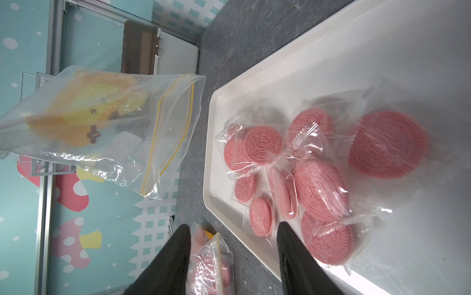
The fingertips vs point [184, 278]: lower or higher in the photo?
In the photo, the fingertips appear higher than point [184, 278].

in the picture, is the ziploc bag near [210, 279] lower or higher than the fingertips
The ziploc bag near [210, 279] is lower in the picture.

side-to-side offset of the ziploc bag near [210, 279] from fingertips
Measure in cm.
Roughly 3.5 centimeters to the left for the ziploc bag near [210, 279].

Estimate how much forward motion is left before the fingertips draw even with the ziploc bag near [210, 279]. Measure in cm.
The ziploc bag near [210, 279] is 8.3 centimeters ahead.

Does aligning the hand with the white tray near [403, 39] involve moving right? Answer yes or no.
yes

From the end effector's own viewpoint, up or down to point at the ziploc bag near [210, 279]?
It's down.

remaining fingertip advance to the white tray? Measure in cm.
6.9 centimeters from the fingertips.

